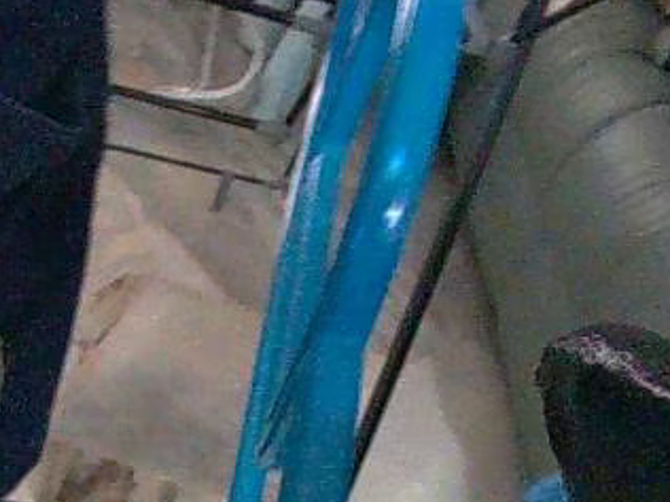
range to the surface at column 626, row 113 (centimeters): 106.0
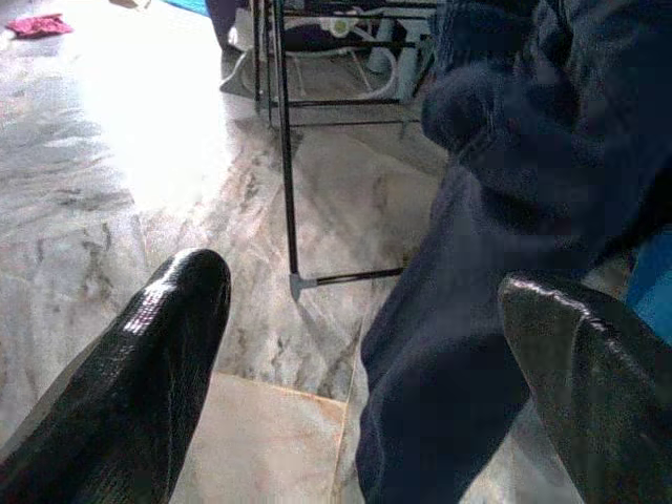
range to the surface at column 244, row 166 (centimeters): 119.1
